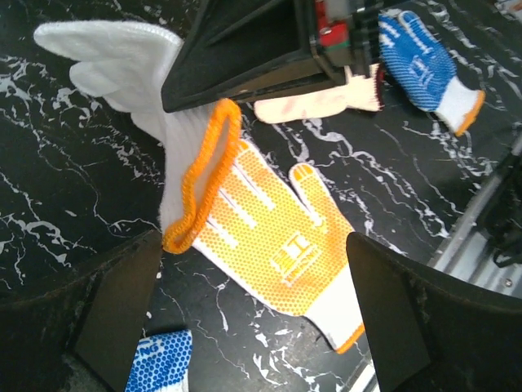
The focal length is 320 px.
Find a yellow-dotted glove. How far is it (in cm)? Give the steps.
Pixel: (278, 242)
Opposite edges: (259, 300), (329, 194)
Size in the image = √((329 - 259)² + (300 - 194)²) = 127 px
Real size ≈ 13.0 cm
Distance from the camera = focal length × real size / size in the image = 320 × 13.0 / 127 = 32.8 cm
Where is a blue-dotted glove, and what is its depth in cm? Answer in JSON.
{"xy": [416, 57], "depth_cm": 40.1}
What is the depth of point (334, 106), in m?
0.365
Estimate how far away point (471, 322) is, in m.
0.063
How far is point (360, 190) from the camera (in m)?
0.352
